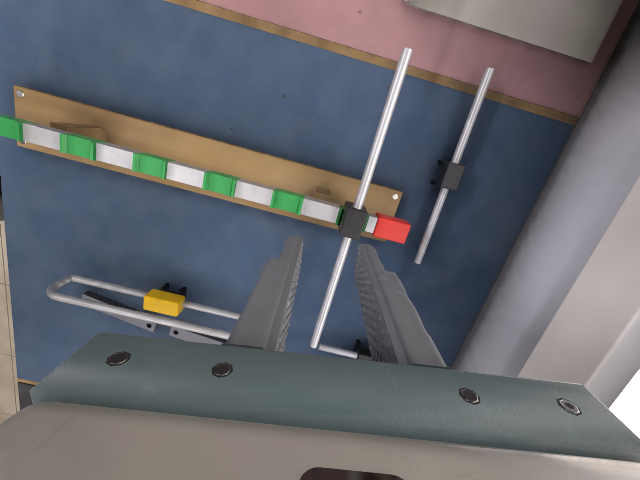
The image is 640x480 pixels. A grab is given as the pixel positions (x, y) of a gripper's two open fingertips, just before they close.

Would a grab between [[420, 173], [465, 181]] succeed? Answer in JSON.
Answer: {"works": true}

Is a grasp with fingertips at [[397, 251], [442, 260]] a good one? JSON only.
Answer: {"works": false, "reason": "off_balance"}

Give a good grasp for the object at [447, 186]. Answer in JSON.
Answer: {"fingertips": [[419, 168], [469, 176]]}

